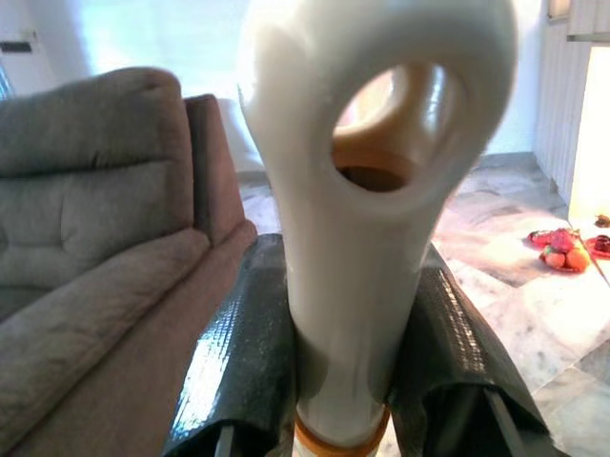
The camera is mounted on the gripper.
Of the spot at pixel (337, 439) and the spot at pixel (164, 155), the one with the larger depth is the spot at pixel (164, 155).
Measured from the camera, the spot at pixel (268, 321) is 6.2 centimeters away.
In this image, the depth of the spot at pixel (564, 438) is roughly 83.9 centimeters.
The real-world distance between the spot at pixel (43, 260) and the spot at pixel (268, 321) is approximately 109.5 centimeters.
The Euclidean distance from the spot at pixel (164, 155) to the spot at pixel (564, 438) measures 106.1 centimeters.
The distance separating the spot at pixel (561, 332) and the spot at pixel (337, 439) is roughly 126.8 centimeters.
